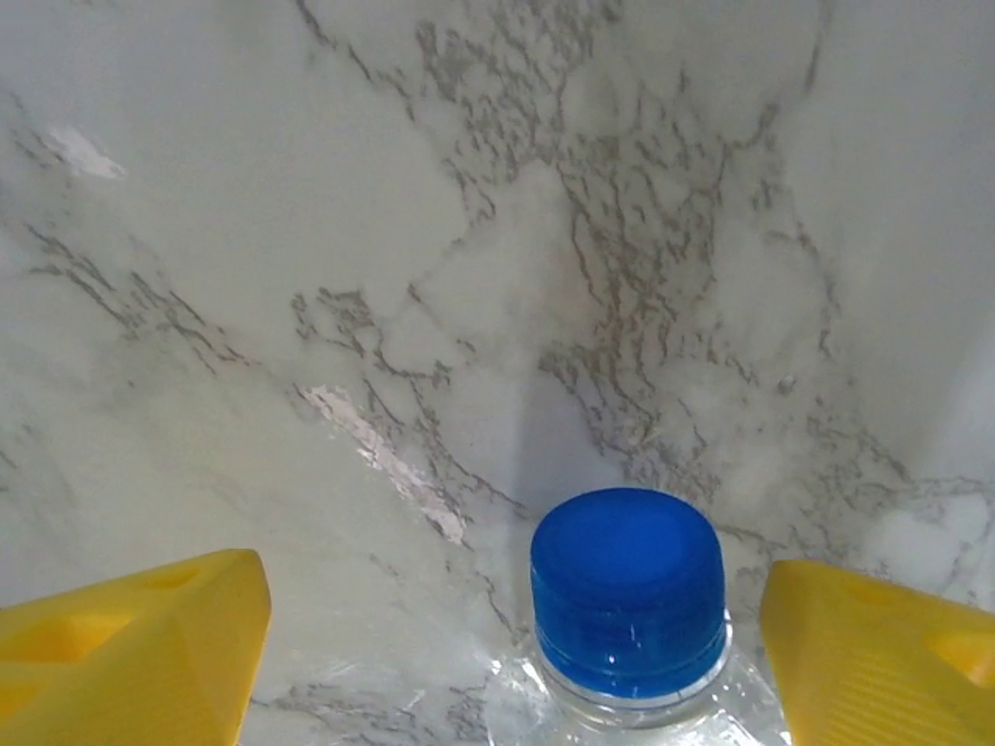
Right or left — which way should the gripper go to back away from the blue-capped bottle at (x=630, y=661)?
left
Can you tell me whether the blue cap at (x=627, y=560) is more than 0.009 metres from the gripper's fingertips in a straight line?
Yes
